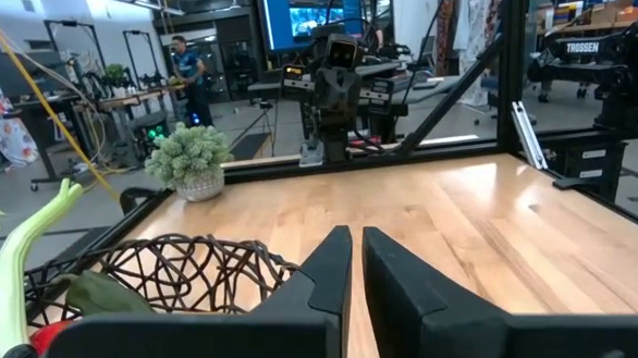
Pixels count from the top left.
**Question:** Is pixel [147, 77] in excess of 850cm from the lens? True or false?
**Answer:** false

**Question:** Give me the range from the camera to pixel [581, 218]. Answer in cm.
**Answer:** about 45cm

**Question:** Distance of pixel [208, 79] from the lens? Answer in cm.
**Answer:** about 542cm

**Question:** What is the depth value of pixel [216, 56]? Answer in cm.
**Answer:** about 534cm

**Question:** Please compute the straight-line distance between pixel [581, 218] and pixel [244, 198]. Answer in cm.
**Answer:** about 54cm

